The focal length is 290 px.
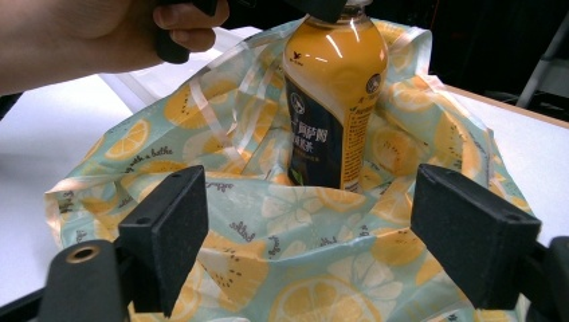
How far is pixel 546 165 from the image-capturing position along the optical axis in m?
0.28

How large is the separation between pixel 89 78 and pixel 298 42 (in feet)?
1.41

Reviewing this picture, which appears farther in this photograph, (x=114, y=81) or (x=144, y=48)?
(x=114, y=81)

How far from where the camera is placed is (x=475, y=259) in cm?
6.4

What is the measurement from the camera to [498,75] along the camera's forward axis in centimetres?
171.5

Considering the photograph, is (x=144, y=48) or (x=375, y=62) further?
(x=144, y=48)

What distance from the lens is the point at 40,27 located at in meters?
0.18

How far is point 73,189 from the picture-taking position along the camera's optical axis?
21.0cm

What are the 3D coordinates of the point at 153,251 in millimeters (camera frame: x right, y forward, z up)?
(-28, 63, -20)

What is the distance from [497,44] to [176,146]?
1.95 metres

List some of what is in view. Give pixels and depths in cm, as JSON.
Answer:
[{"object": "dark label", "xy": [322, 144], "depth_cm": 18.1}]

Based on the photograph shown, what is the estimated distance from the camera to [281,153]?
233mm

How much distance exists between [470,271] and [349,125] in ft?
0.38

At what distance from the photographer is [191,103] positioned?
21.7 cm

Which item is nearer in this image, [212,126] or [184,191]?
[184,191]

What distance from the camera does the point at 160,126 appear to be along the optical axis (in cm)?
21.4

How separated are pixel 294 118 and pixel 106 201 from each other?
0.527 feet

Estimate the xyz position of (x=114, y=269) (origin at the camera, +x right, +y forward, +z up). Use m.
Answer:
(-0.031, 0.054, -0.020)
